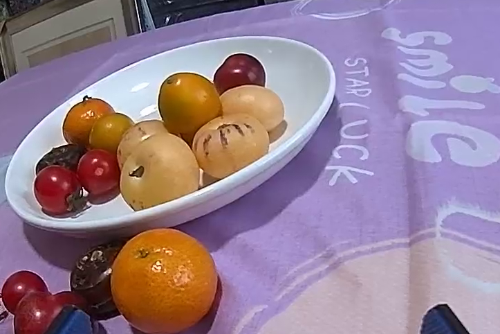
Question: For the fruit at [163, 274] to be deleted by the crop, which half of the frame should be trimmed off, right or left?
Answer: Left

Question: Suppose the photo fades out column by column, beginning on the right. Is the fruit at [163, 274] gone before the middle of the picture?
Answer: No

